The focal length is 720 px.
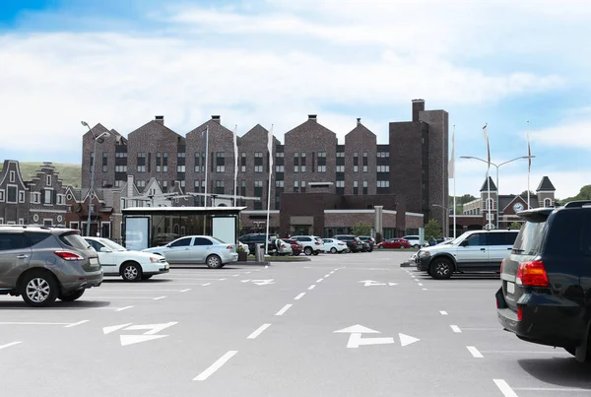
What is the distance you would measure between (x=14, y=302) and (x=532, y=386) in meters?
13.1

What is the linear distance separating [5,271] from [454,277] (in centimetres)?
1794

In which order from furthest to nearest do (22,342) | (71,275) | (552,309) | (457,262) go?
1. (457,262)
2. (71,275)
3. (22,342)
4. (552,309)

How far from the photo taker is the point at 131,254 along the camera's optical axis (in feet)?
79.8

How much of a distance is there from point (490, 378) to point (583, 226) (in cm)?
194

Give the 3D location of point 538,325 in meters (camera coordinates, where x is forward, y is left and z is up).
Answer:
(7.65, -2.60, -1.36)

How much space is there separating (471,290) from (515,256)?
44.3 ft

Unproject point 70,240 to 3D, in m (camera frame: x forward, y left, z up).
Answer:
(16.00, 5.03, -0.95)

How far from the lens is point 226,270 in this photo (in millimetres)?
32469

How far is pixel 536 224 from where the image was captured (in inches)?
323

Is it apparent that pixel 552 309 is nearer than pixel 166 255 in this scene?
Yes

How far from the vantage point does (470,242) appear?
26422 millimetres

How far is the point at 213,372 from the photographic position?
8047mm

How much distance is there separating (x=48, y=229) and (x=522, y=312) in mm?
11342

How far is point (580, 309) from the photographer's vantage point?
7.56m

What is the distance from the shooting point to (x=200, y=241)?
33688mm

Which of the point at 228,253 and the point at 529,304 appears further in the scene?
the point at 228,253

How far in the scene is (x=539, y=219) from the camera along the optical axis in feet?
26.7

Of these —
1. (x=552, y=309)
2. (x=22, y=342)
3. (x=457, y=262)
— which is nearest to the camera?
(x=552, y=309)

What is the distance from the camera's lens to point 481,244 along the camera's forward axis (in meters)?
26.2

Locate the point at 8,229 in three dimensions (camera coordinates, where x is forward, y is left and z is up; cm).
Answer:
(1587, 637, -68)

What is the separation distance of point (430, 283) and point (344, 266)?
13494 mm

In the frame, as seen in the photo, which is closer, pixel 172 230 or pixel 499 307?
pixel 499 307
